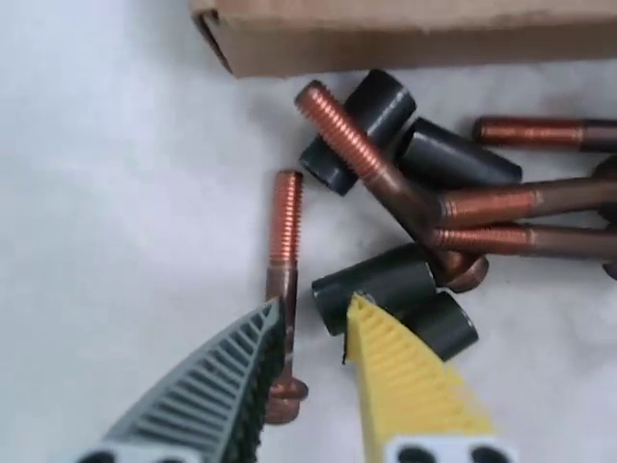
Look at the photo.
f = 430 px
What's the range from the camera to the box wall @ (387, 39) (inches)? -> About 5.0 inches
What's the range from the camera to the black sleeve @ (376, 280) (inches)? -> About 5.6 inches
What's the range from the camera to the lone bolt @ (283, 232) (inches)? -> About 5.9 inches
